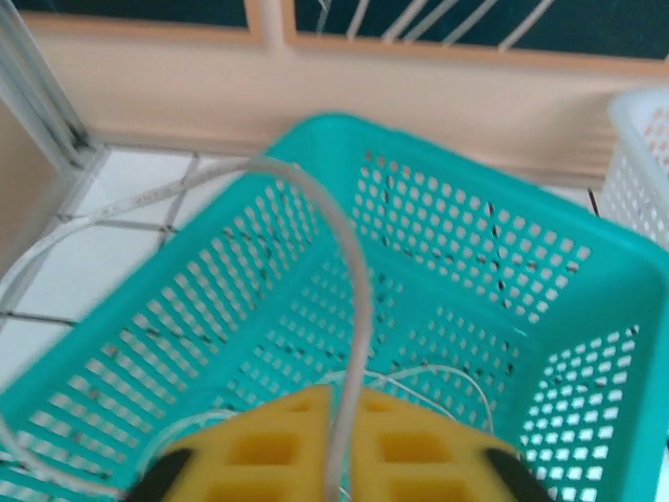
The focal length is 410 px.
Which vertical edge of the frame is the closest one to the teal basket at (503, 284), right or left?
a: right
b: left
a
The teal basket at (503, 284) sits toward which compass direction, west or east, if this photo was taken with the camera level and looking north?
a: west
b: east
b
